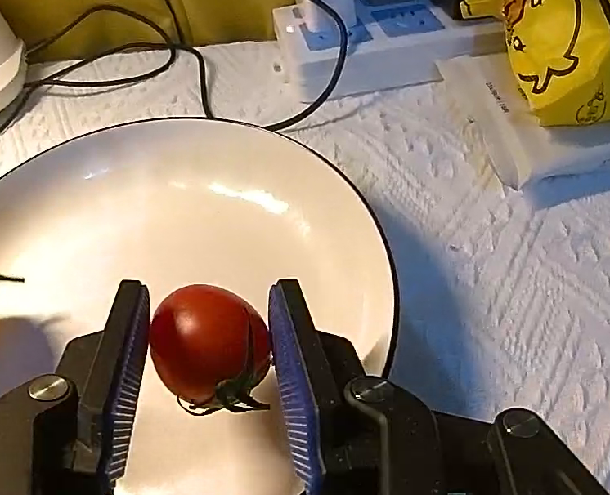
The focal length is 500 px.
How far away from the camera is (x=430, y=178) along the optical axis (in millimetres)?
209

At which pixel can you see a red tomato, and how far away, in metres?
(208, 343), 0.116 metres

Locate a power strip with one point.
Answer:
[371,37]

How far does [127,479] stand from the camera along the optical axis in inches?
5.24

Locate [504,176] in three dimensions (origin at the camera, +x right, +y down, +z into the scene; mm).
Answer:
(82, -25, 193)

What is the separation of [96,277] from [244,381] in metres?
0.093

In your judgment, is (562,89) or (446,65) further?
(446,65)

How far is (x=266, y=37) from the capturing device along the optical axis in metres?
0.302

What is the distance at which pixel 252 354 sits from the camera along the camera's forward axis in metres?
0.120

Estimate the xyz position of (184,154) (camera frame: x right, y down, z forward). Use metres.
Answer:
(-0.049, -0.038, 0.201)

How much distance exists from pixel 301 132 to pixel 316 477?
7.24 inches

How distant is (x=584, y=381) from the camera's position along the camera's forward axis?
145 mm

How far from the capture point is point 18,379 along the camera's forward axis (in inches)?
6.07

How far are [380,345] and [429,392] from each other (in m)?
0.033

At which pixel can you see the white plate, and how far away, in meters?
(183, 200), 0.200 meters

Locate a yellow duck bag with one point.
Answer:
(592, 45)

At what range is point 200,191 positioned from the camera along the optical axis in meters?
0.200

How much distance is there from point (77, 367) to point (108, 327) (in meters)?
0.014

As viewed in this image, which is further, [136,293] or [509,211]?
[509,211]

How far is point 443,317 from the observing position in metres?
0.168

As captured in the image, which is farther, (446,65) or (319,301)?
(446,65)
